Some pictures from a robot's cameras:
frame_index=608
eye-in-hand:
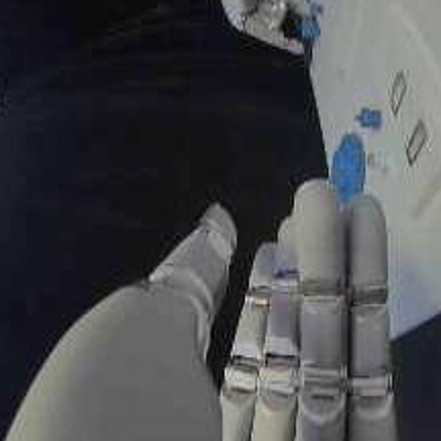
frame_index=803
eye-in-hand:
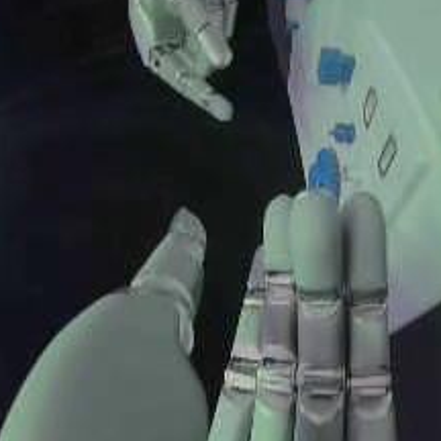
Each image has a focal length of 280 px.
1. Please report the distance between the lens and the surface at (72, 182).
Around 104.9 centimeters.
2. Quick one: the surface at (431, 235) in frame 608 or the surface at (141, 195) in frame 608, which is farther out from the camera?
The surface at (141, 195) in frame 608, I'd say.
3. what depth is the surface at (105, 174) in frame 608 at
Looks like 103.3 centimeters.
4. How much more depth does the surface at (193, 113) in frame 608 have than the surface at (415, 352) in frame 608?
94.8 centimeters more distance.
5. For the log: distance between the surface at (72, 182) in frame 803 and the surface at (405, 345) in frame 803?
It comes to 117.2 centimeters.
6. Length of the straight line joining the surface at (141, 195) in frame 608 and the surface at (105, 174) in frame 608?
I'd say 20.6 centimeters.
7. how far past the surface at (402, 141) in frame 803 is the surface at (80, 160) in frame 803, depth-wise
The gap is 96.1 centimeters.
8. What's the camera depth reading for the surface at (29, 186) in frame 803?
About 109.3 centimeters from the camera.
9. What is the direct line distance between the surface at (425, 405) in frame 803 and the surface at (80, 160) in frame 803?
It's about 125.4 centimeters.
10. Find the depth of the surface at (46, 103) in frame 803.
About 142.4 centimeters.
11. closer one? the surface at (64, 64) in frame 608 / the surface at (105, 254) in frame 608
Closer: the surface at (105, 254) in frame 608
